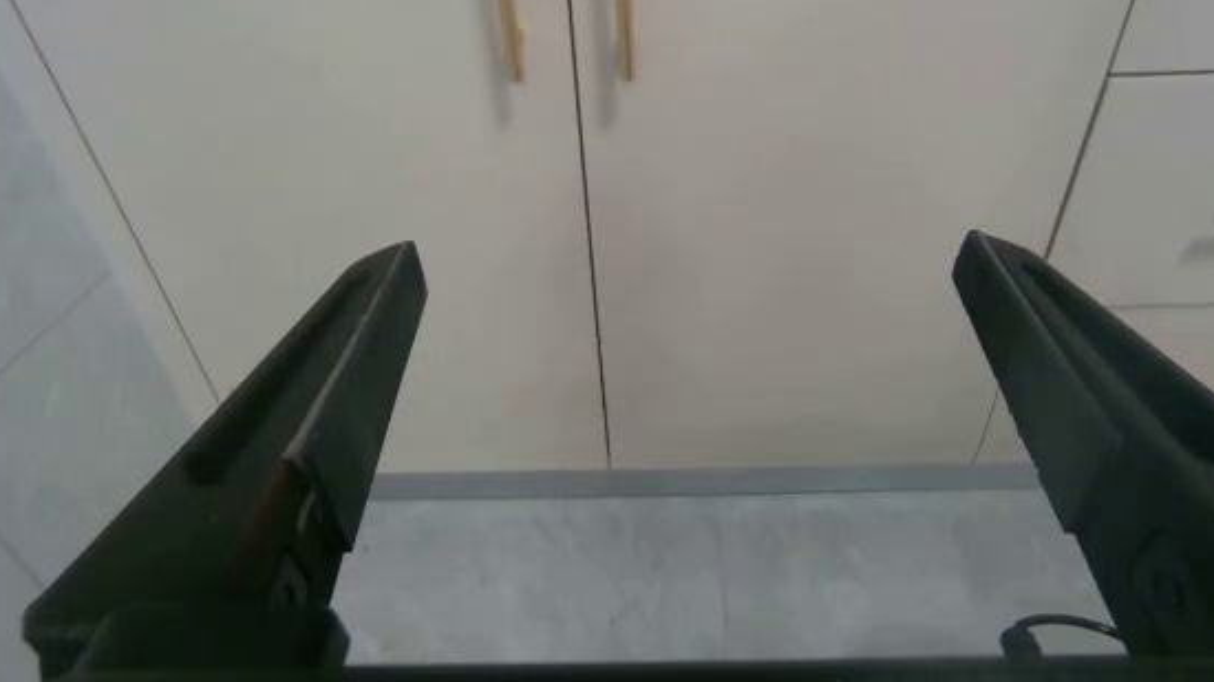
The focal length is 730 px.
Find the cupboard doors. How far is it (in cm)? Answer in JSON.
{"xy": [820, 153], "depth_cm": 54.2}
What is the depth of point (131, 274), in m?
0.61
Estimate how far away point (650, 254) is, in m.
0.59
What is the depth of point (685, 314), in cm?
63.2
